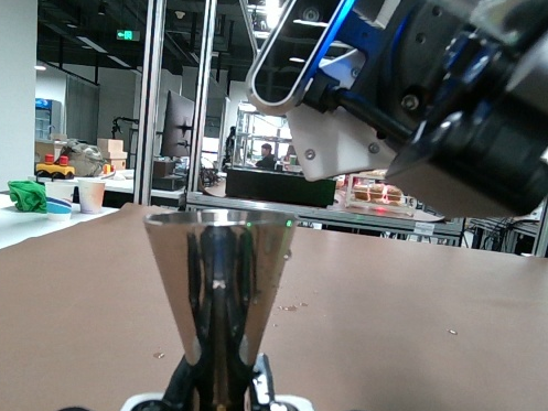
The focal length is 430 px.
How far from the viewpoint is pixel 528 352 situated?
51.1cm

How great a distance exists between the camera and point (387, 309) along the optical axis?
0.61 metres

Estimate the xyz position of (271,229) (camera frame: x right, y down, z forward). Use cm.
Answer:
(-0.1, 0.7, 11.4)

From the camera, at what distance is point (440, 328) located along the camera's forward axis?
55.1 centimetres

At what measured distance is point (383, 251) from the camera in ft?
3.38

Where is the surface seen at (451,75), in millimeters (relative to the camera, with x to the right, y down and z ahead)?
(75, -54, 187)

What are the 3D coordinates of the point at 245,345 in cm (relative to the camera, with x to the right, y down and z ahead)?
(-0.8, 4.1, 12.3)

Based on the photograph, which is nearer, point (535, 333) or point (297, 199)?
point (535, 333)

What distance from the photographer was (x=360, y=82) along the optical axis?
0.731ft

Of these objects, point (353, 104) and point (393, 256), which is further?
point (393, 256)

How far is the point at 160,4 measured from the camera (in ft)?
3.85

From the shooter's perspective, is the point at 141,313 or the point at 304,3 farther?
the point at 141,313

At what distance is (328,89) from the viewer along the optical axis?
0.23m

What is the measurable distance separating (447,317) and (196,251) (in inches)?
22.67

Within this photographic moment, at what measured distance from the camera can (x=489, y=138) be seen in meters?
0.15

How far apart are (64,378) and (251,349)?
27.1cm

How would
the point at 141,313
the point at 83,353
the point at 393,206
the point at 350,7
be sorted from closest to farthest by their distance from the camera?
the point at 350,7
the point at 83,353
the point at 141,313
the point at 393,206

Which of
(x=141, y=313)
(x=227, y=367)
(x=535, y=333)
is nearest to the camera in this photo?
(x=227, y=367)

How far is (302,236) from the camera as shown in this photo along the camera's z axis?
3.619ft

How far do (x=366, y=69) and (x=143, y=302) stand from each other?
15.67 inches

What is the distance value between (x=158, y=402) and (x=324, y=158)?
0.17m

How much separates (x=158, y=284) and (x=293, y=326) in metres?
0.20
